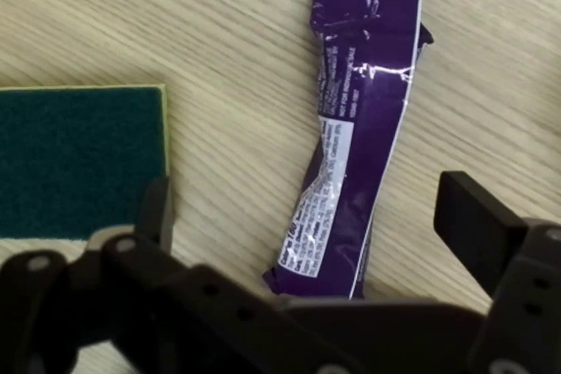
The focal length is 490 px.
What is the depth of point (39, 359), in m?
0.085
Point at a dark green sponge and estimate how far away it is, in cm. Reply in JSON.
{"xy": [46, 163], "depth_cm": 22.1}
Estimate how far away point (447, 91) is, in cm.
21.2
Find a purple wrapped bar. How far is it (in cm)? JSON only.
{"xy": [376, 102], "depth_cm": 18.7}
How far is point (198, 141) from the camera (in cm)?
23.0
